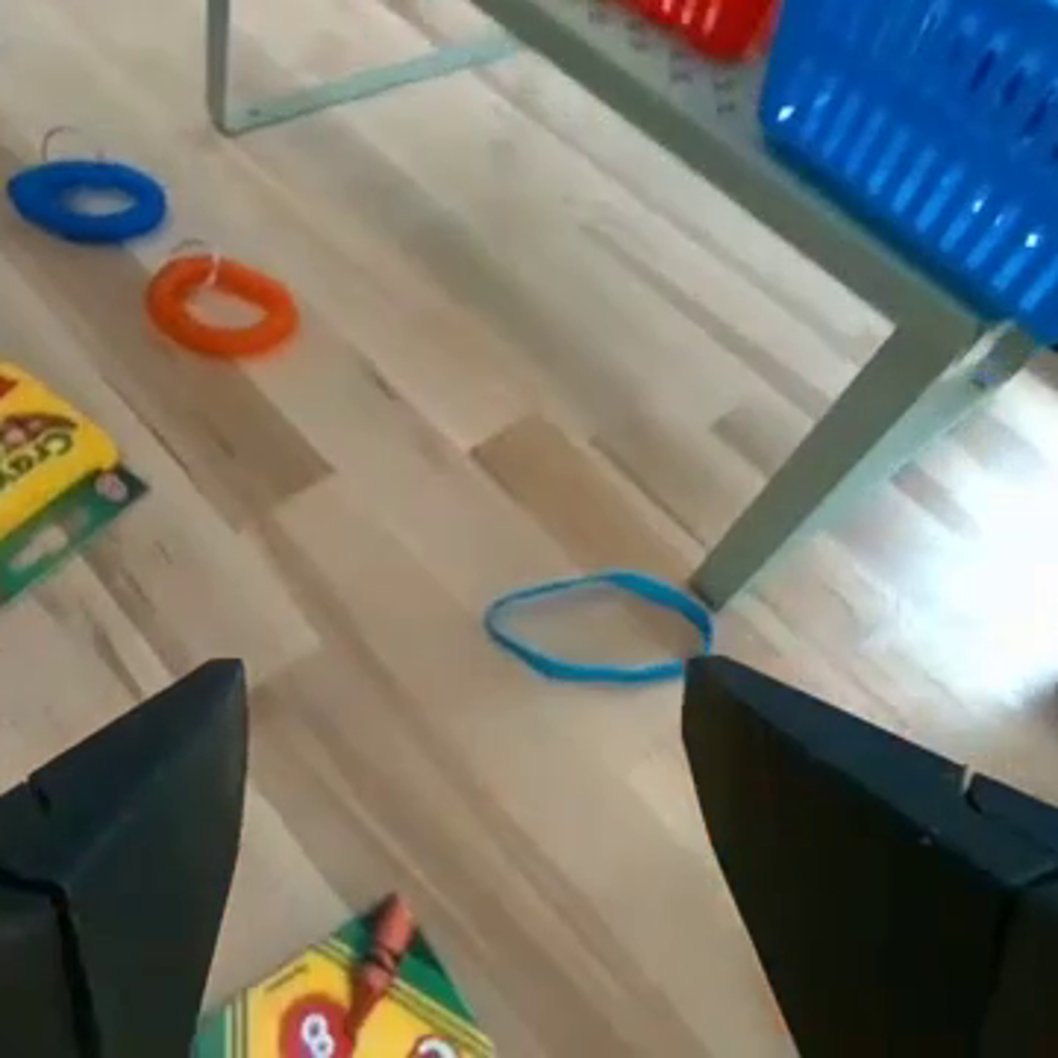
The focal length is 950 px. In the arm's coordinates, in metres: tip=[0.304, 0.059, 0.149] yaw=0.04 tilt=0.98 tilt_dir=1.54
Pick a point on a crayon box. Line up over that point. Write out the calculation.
Crayon box: at (351, 997)
Going straight down, the gripper lands at: (368, 960)
Gap right in the picture ≈ -0.004 m
Gap up in the picture ≈ -0.009 m
Picture right, in the arm's axes = (cos(yaw), sin(yaw)) = (cos(0.04), sin(0.04)) = (0.999, 0.040)
Picture up, in the arm's axes = (-sin(yaw), cos(yaw)) = (-0.040, 0.999)
Move = gap right × picture right + gap up × picture up = -0.004 × (0.999, 0.040) + (-0.009) × (-0.040, 0.999) = (-0.004, -0.009) m
Goal = tip + move = (0.304, 0.059) + (-0.004, -0.009) = (0.300, 0.050) m
Length of the move = √((-0.004)² + (-0.009)²) = 0.010 m
Lined up already (within 0.02 m)? 0.010 < 0.02, so yes
